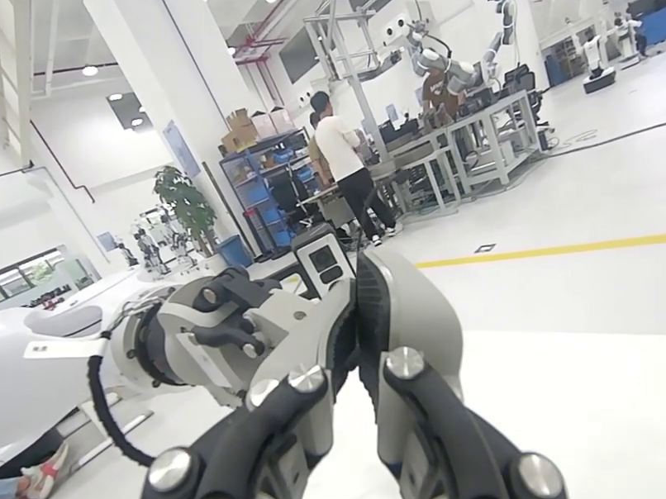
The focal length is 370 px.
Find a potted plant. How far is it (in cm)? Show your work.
Location: (174, 189)
Endpoints: (162, 169), (217, 247)
Size in the image = sqrt((217 - 162)**2 + (247 - 169)**2) = 95 px
Actual size ~ 131.5 cm
Distance from the camera = focal length * actual size / size in the image = 370 * 131.5 / 95 = 512.2 cm
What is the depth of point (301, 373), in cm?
8.7
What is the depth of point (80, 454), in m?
2.318
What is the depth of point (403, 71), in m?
4.173
